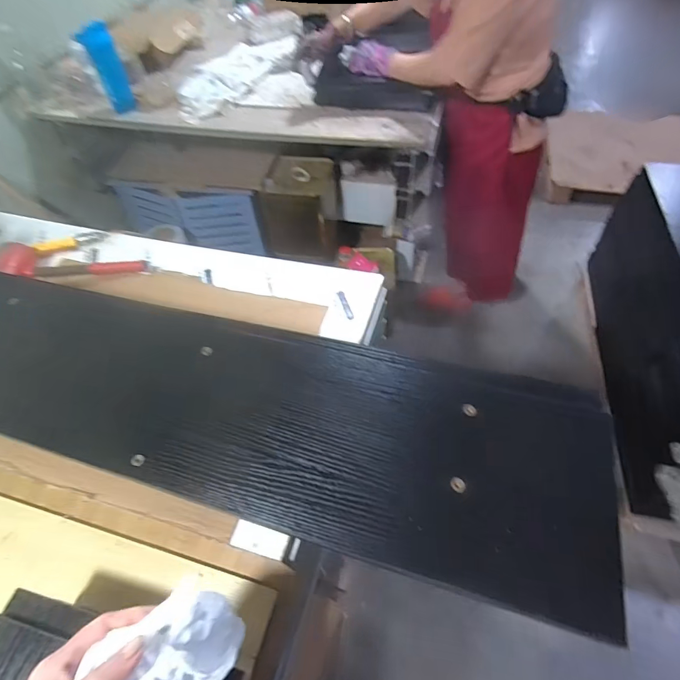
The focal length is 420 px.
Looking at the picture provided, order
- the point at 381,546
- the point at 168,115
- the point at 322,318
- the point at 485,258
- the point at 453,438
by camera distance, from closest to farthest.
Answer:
the point at 381,546
the point at 453,438
the point at 322,318
the point at 168,115
the point at 485,258

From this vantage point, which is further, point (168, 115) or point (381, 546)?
point (168, 115)

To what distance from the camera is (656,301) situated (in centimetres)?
125.9

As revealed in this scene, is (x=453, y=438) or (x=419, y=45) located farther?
(x=419, y=45)

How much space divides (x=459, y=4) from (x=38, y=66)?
133.8cm

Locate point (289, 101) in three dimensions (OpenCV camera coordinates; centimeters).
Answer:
(-16.5, -78.3, 138.2)

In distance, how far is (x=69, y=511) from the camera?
23.84 inches

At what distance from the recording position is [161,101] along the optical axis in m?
1.380

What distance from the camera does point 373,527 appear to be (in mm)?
410

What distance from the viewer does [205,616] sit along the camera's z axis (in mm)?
373

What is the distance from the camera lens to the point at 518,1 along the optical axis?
3.161 ft

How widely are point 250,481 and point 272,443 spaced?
0.046 metres

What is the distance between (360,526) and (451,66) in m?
1.231

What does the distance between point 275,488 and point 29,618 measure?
0.962 feet

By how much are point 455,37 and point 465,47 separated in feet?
0.119

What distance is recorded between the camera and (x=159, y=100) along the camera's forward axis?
137.9cm

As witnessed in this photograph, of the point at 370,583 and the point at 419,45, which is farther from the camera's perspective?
the point at 419,45

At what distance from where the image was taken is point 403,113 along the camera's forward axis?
130.1 centimetres

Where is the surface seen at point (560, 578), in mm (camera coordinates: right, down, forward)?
(192, 208, 367)

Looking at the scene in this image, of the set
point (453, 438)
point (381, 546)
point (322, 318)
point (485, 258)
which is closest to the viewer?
point (381, 546)

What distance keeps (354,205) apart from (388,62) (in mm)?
592

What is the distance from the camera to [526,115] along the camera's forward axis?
3.909 feet

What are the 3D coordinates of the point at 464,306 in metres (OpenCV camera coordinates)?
(0.511, -0.138, 1.727)
